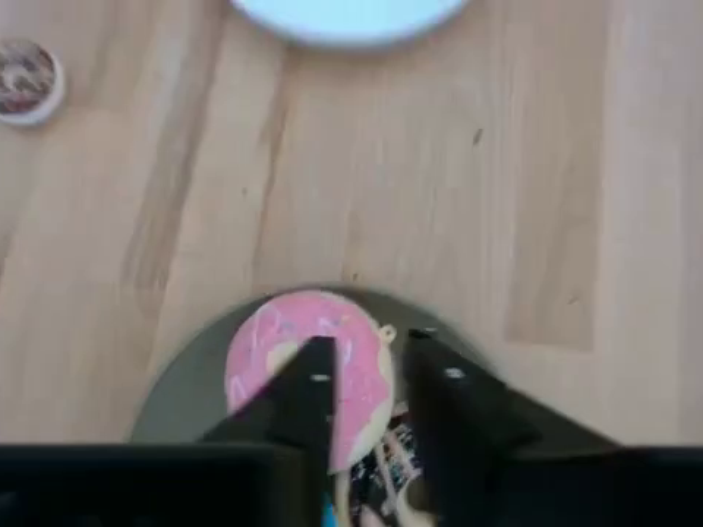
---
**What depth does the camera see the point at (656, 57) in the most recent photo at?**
~29.8 centimetres

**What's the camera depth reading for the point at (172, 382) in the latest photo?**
~22.7 centimetres

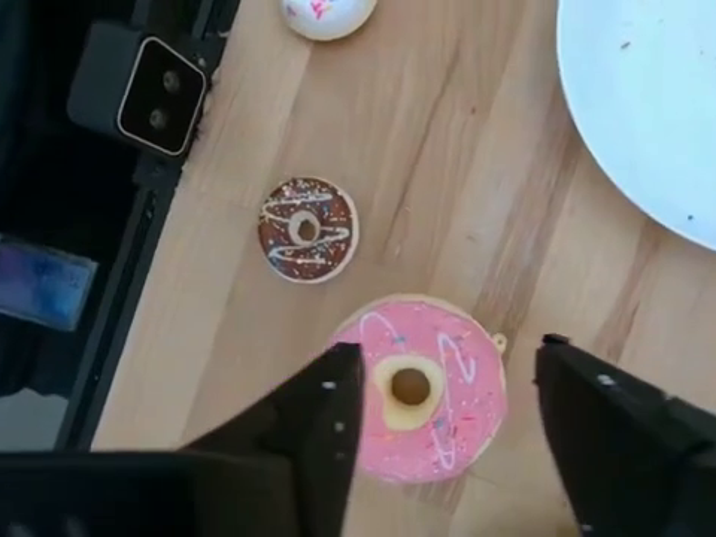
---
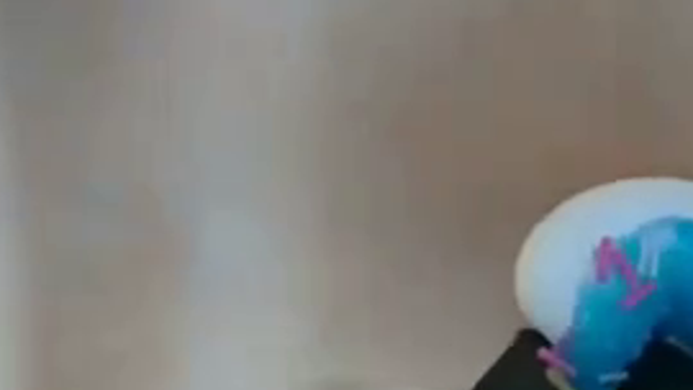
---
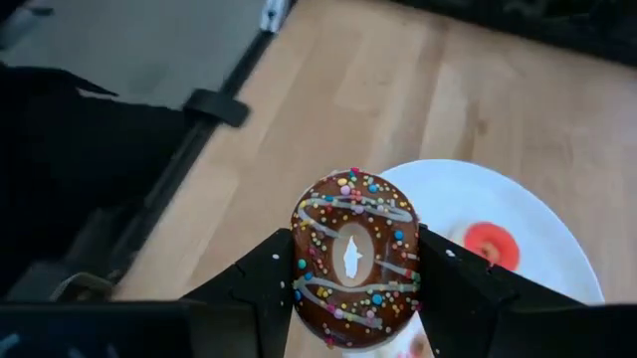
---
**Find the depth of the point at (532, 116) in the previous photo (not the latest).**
~10.5 centimetres

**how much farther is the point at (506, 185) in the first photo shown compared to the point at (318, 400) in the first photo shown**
~20.3 centimetres

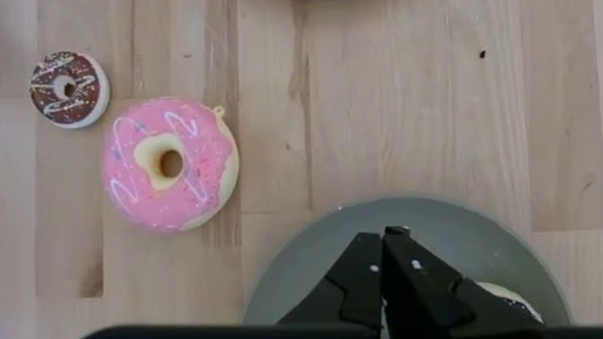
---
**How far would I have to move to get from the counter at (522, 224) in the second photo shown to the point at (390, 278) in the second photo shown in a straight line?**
~6.7 centimetres

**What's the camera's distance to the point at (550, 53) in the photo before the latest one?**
~38.4 centimetres

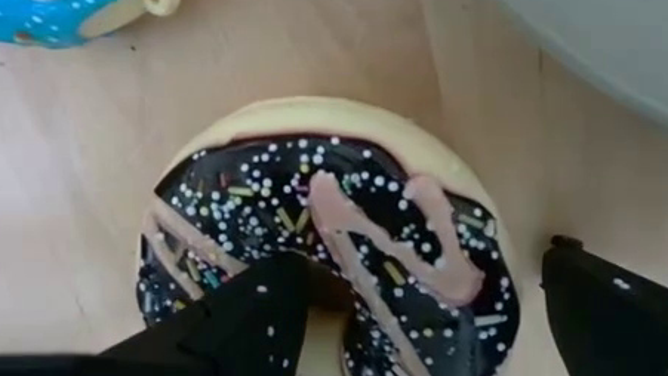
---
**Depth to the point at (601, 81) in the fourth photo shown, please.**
~36.7 centimetres

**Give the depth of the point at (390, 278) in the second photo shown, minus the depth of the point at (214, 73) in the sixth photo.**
12.8 centimetres

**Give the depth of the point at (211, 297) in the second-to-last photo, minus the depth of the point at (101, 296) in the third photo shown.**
13.6 centimetres

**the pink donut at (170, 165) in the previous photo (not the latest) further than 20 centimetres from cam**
Yep

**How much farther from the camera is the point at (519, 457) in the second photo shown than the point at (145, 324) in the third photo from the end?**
18.2 centimetres

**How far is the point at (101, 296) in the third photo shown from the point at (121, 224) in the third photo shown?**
~1.3 centimetres

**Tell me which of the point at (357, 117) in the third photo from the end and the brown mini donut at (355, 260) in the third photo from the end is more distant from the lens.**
The point at (357, 117) in the third photo from the end

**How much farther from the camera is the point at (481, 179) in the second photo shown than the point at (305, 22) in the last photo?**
12.9 centimetres

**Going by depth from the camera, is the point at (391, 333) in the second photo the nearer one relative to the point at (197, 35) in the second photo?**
Yep

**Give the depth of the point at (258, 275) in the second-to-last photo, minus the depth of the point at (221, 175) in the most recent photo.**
17.1 centimetres

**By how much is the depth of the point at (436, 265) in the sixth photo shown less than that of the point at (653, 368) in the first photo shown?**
17.6 centimetres

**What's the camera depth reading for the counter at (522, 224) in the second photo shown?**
~21.9 centimetres

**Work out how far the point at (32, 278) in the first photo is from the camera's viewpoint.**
~25.1 centimetres

